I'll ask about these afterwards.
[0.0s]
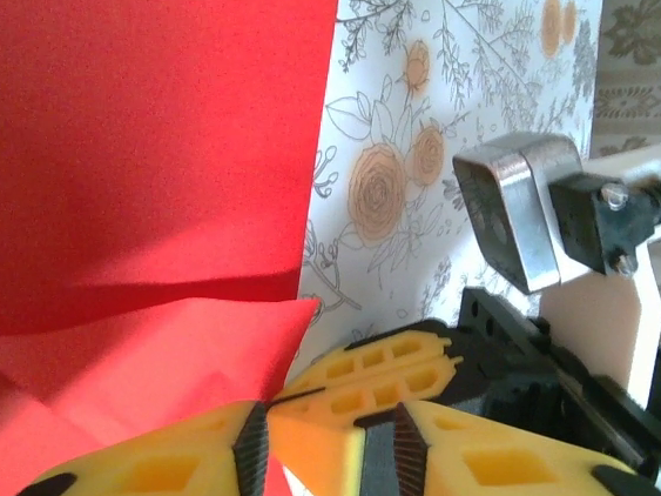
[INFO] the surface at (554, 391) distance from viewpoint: 13cm
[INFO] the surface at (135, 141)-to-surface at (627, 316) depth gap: 2cm
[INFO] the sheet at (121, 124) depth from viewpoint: 10cm
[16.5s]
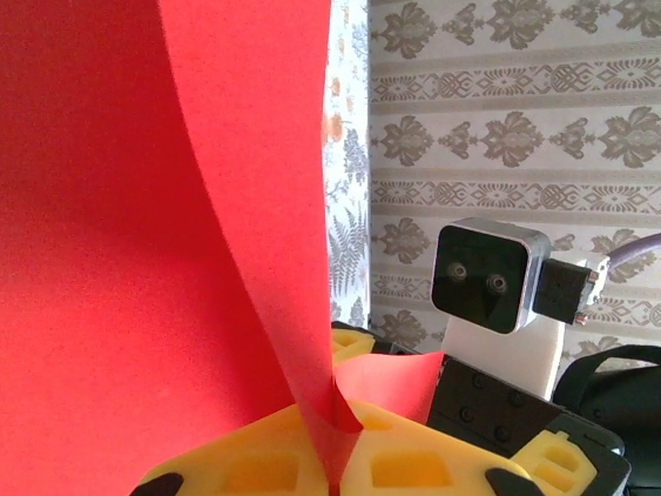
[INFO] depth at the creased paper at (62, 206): 11cm
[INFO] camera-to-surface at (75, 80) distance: 11cm
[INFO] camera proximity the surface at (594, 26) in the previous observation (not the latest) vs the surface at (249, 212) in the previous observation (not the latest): the surface at (249, 212) in the previous observation (not the latest)
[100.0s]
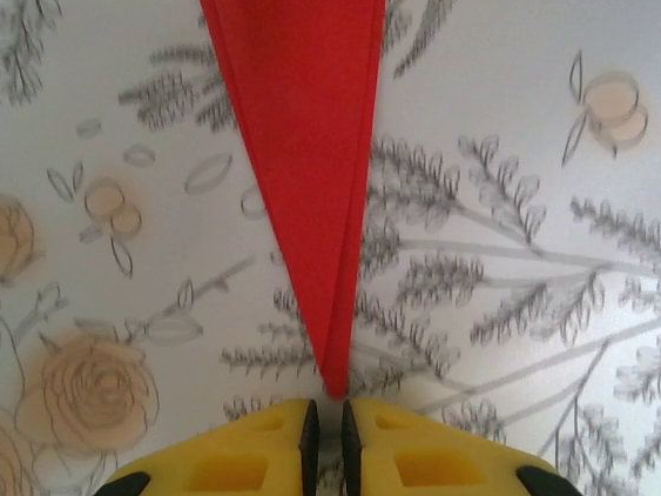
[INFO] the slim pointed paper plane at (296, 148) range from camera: 9cm
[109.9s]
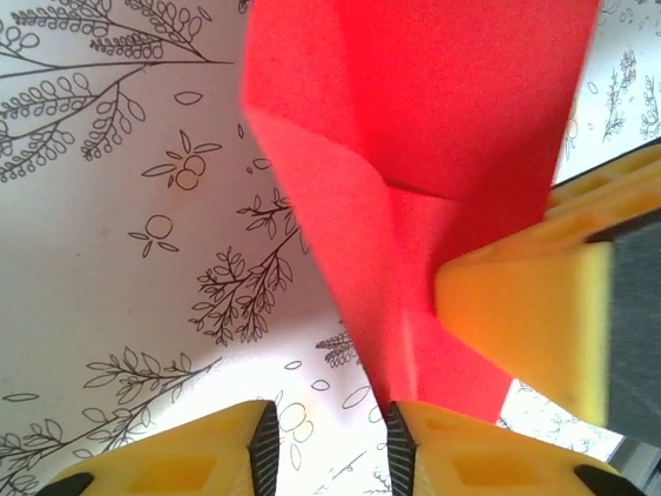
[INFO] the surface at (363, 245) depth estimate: 10cm
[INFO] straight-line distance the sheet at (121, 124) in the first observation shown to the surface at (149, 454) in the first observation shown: 7cm
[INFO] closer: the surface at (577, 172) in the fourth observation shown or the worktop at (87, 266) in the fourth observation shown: the worktop at (87, 266) in the fourth observation shown
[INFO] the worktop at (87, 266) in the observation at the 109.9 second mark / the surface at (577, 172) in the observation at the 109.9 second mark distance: 21cm
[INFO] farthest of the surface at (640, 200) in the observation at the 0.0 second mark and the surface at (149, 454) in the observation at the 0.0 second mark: the surface at (640, 200) in the observation at the 0.0 second mark
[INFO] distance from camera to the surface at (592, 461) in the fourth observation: 6cm
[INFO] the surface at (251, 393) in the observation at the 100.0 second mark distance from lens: 9cm
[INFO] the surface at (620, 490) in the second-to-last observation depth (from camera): 9cm
